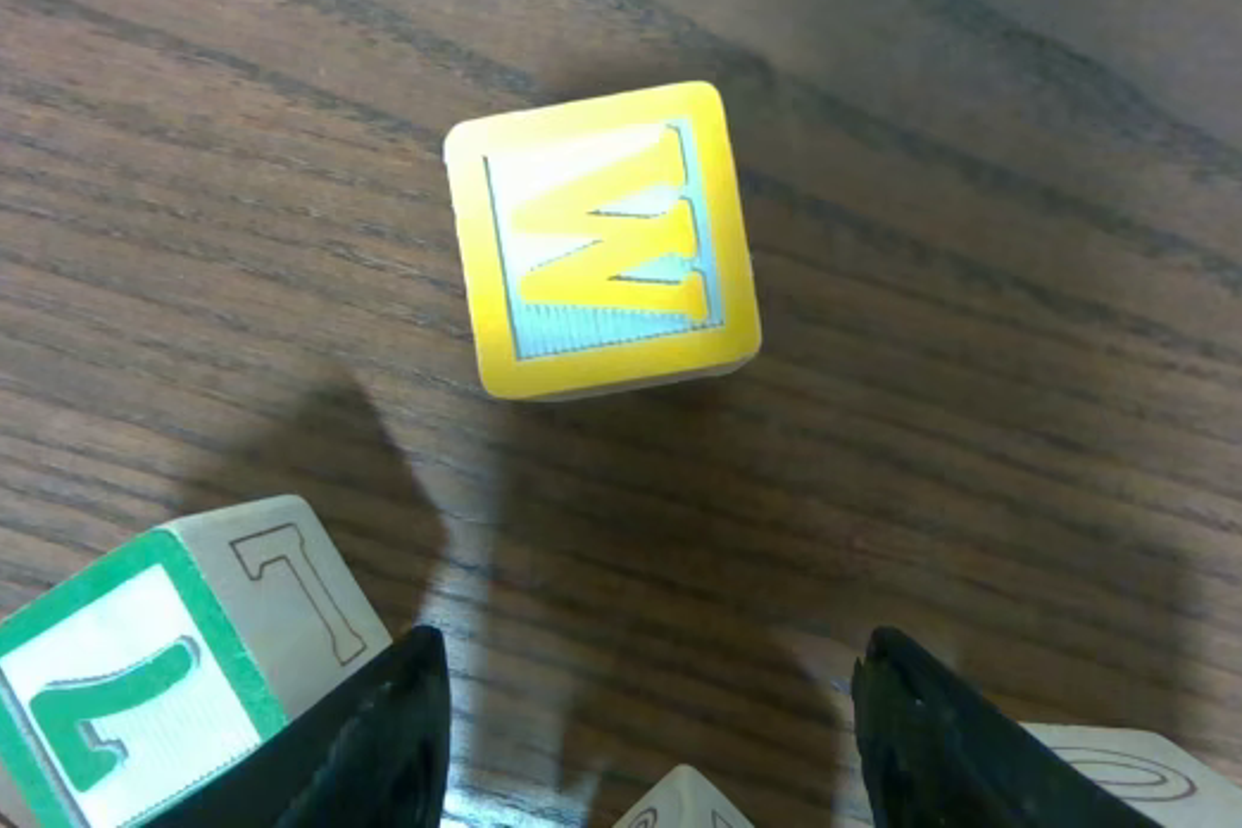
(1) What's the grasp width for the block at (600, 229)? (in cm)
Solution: ~2.9 cm
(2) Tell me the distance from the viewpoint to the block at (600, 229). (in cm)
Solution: ~8.1 cm
